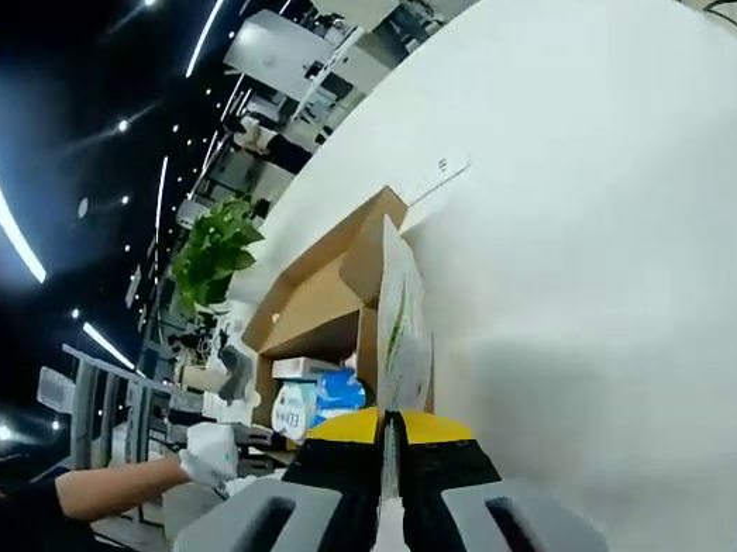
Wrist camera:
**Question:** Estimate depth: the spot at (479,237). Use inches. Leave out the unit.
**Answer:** 11.6

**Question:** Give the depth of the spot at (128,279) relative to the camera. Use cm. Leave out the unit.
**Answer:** 407.0

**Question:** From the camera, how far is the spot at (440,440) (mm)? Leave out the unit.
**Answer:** 82

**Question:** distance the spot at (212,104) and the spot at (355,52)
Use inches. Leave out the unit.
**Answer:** 148.9

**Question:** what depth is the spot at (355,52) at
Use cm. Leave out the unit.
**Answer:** 229.3

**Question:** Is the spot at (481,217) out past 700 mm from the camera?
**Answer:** no

